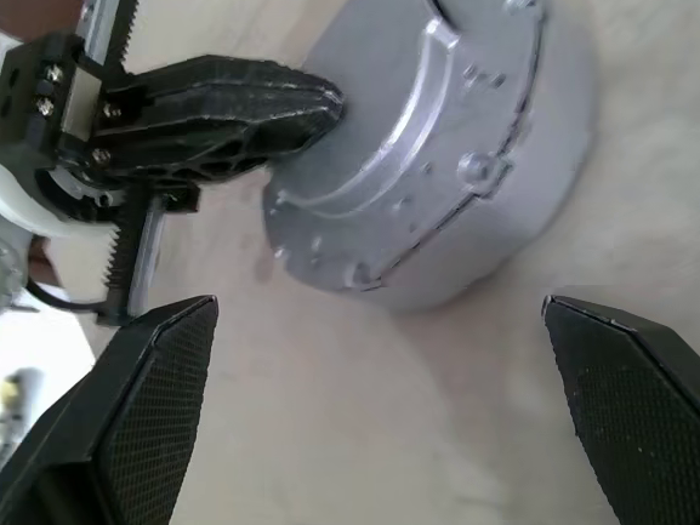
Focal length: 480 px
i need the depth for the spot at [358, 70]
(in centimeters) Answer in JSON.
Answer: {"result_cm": 11.8}
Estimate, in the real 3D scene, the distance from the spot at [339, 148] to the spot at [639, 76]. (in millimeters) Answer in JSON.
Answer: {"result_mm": 66}
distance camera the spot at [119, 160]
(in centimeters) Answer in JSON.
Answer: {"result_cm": 13.1}
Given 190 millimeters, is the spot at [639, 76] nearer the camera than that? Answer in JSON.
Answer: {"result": true}
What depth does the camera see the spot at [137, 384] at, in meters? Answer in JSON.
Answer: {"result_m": 0.063}
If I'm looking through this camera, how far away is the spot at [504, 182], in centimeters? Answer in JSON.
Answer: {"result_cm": 9.2}
